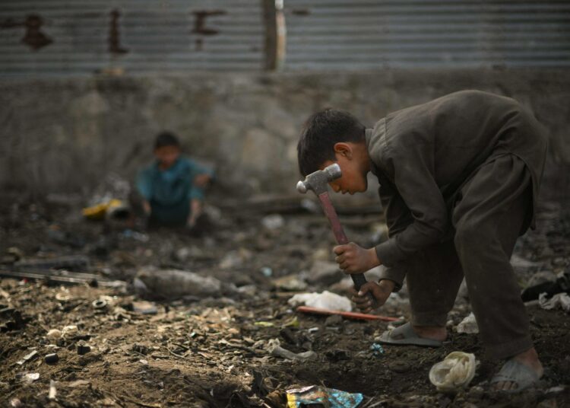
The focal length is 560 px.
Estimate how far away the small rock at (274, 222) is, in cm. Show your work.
Edge pixels: (261, 224), (284, 220)
True size ≈ 23.5 cm
Size in the image = √((284 − 261)² + (224 − 220)²) = 23 px
Depth = focal length × true size / size in the image = 560 × 23.5 / 23 = 572.2 cm
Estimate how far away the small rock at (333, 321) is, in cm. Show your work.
Edge pixels: (325, 320), (342, 320)
True size ≈ 9.7 cm
Size in the image = 342 − 325 = 17 px
Depth = focal length × true size / size in the image = 560 × 9.7 / 17 = 319.5 cm
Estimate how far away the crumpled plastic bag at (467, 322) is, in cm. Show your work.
Edge pixels: (456, 328), (478, 328)
True size ≈ 11.2 cm
Size in the image = 478 − 456 = 22 px
Depth = focal length × true size / size in the image = 560 × 11.2 / 22 = 285.1 cm
